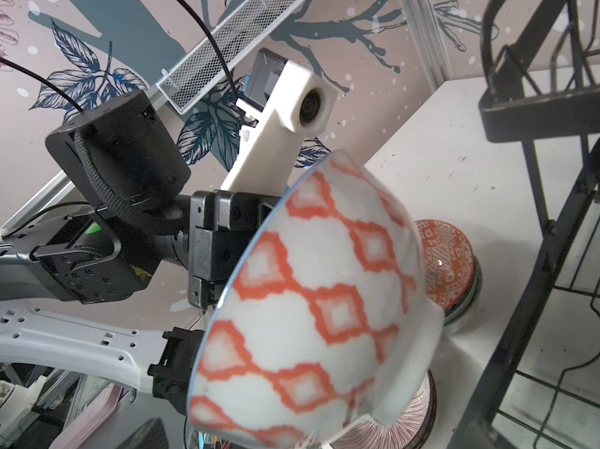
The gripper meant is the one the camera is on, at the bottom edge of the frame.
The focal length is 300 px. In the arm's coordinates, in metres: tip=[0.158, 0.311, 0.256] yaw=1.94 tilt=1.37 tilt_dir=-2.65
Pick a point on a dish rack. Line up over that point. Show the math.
Dish rack: at (598, 439)
Where the gripper would land: (316, 437)
Error right in the picture: about 0.111 m
Error up in the picture: about 0.050 m
Picture right, in the arm's axes = (cos(yaw), sin(yaw)) = (cos(1.94), sin(1.94)) = (-0.361, 0.933)
Picture up, in the arm's axes = (-sin(yaw), cos(yaw)) = (-0.933, -0.361)
Move = error right * picture right + error up * picture up = 0.111 * (-0.361, 0.933) + 0.050 * (-0.933, -0.361) = (-0.087, 0.086) m
Goal = tip + move = (0.158, 0.311) + (-0.087, 0.086) = (0.071, 0.397) m
Distance to move = sqrt((-0.087)^2 + 0.086^2) = 0.122 m
Lined up already (within 0.02 m)? 0.122 >= 0.02, so no
